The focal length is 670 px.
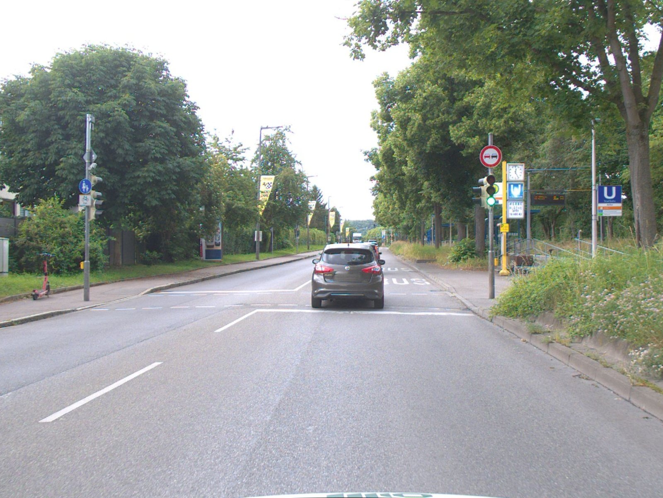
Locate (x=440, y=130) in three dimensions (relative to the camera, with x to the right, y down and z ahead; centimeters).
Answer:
(528, -547, 3240)

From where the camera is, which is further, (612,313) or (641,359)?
(612,313)

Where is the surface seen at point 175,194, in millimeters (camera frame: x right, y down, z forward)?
(-7223, -2433, 31240)

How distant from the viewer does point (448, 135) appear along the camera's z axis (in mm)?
32806

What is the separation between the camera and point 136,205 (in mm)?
31771

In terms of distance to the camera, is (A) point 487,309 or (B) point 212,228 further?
(B) point 212,228

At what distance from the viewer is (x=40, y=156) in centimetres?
2850

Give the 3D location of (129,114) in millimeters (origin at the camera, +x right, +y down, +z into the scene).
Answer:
(-8872, -5631, 29623)

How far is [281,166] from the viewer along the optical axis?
75795mm

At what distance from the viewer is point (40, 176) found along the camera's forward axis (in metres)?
29.5

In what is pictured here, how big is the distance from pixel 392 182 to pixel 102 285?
23682mm

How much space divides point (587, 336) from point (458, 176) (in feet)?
96.3

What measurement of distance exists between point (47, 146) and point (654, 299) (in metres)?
29.0

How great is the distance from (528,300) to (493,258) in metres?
23.0

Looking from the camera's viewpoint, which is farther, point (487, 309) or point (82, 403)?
point (487, 309)

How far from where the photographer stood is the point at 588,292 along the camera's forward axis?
389 inches

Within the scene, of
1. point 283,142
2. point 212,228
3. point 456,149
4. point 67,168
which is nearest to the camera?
point 67,168

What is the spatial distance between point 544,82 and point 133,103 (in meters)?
20.2

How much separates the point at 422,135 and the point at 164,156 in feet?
39.7

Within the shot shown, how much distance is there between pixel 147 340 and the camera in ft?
36.1

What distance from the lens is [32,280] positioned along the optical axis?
73.3 ft

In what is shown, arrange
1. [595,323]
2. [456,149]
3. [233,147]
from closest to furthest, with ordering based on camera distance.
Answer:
[595,323]
[456,149]
[233,147]

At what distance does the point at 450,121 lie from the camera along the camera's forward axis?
32.1 m
